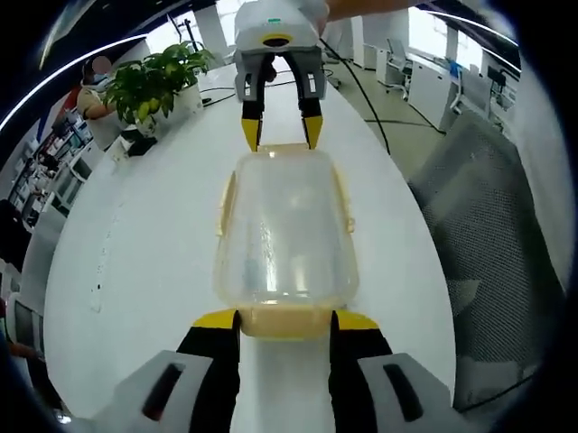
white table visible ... True.
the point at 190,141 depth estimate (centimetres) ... 42.6
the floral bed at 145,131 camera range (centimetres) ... Not in frame.
